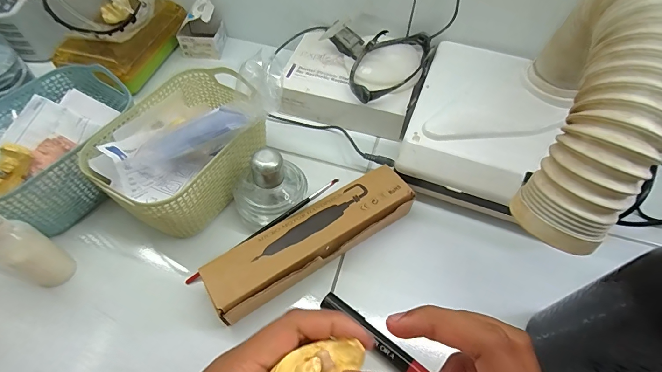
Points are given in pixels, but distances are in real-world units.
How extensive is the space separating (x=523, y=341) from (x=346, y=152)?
0.32 metres

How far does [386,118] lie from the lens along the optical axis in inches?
16.74

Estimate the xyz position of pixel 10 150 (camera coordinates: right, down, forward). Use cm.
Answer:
(-30.4, -3.3, 33.8)

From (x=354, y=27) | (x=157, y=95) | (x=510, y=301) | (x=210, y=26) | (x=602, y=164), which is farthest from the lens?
(x=210, y=26)

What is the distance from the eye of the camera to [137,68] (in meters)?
0.47

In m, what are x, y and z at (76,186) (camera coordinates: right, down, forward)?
(-0.248, 0.000, 0.349)

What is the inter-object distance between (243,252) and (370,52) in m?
0.30

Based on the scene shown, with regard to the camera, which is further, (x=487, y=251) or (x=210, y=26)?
(x=210, y=26)

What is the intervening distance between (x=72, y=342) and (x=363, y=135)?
367 mm

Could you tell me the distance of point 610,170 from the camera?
0.22m

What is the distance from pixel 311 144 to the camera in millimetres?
463

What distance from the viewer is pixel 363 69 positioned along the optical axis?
44.1 centimetres

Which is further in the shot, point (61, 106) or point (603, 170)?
point (61, 106)

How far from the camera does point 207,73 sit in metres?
0.41

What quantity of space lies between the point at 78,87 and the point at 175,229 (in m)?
0.22

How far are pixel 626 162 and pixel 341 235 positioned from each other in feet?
0.71

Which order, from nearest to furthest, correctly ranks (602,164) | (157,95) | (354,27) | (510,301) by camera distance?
(602,164)
(510,301)
(157,95)
(354,27)

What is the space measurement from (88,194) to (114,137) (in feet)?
0.22

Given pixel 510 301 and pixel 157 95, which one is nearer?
pixel 510 301

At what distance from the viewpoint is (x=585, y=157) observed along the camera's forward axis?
223 mm

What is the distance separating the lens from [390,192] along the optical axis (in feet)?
1.18

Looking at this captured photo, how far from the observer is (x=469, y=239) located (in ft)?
1.20

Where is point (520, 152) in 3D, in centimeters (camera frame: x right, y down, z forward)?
(18.0, -3.2, 33.9)
